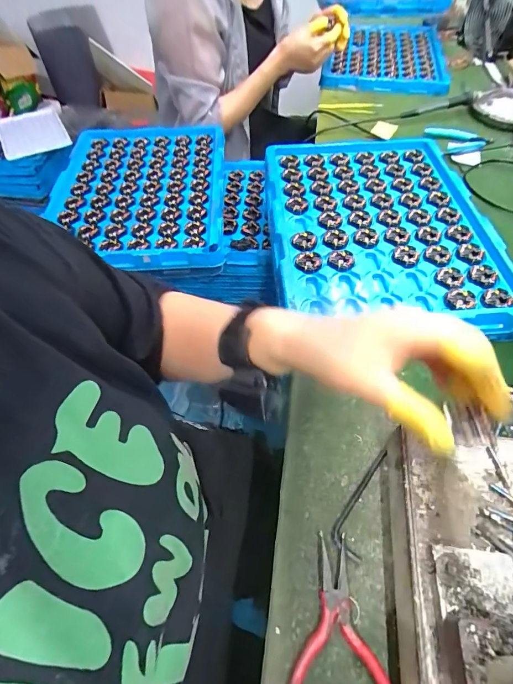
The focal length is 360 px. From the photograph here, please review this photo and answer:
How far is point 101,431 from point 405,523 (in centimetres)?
21.7

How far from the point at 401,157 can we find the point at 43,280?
55.0 centimetres

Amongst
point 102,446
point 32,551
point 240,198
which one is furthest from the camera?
point 240,198

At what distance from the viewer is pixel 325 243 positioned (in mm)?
456

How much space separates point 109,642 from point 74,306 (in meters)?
0.202

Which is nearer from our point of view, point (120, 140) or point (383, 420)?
point (383, 420)

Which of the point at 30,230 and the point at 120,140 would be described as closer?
the point at 30,230

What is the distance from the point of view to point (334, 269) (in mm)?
430

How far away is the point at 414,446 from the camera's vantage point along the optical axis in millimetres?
281

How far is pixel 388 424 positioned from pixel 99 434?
0.835 ft

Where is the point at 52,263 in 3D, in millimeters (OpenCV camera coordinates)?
(-137, -53, 243)

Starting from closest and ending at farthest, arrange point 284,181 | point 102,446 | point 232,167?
point 102,446, point 284,181, point 232,167

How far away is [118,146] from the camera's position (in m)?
0.713

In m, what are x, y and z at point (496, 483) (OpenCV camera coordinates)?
(0.175, 0.103, 0.262)

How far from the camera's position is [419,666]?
20.8 centimetres

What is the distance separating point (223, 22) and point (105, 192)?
46.9cm

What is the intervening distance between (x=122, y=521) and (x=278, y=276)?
30.7cm

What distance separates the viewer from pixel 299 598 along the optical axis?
0.874 ft

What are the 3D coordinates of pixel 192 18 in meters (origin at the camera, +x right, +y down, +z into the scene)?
(-0.124, -0.631, 0.701)

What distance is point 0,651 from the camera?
0.159 meters

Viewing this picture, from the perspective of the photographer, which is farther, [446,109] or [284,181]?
[446,109]

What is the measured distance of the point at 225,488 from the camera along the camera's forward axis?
47.0 centimetres

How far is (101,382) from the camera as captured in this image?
24.2 centimetres
